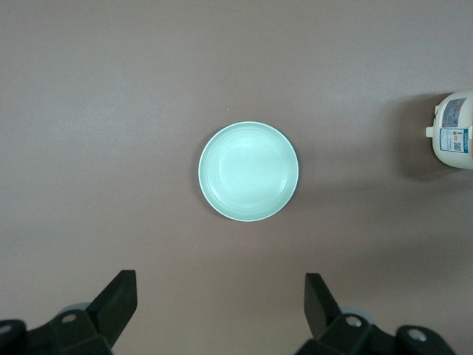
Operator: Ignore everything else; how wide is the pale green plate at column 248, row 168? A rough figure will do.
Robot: 18 cm, roughly.
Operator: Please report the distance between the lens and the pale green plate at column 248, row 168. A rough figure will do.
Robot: I'd estimate 54 cm.
